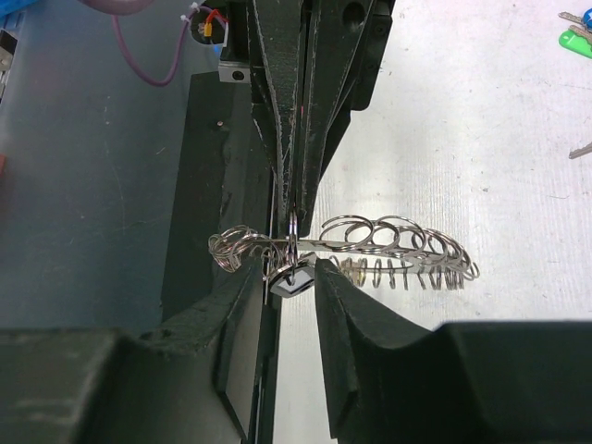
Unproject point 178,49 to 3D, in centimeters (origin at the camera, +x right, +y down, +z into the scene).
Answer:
(-17.8, -26.2, 55.4)

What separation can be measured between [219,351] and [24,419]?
3.8 cm

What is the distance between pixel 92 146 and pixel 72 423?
2.000 feet

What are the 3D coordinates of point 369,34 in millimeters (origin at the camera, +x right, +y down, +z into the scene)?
(32, -80, 155)

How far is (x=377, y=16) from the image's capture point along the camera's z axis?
0.497 feet

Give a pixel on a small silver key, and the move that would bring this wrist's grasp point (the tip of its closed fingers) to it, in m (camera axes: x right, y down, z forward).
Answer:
(294,280), offset (0.003, 0.009, 0.018)

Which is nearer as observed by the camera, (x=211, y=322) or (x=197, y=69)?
(x=211, y=322)

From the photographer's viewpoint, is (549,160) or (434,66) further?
(434,66)

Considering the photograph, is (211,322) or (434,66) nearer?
(211,322)

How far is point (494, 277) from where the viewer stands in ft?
1.216

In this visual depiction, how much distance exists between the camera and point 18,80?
2.071 feet

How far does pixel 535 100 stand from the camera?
405 mm

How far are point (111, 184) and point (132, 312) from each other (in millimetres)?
188

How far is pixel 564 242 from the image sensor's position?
363 millimetres

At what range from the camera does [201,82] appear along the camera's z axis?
524 millimetres

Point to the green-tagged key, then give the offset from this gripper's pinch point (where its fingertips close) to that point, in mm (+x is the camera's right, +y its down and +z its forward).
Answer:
[575,39], offset (322, -225, 260)

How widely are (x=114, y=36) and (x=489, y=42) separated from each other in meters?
0.568

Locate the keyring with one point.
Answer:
(398, 242)

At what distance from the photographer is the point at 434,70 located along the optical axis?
44.4 centimetres

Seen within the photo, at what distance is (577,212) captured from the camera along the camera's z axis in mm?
367
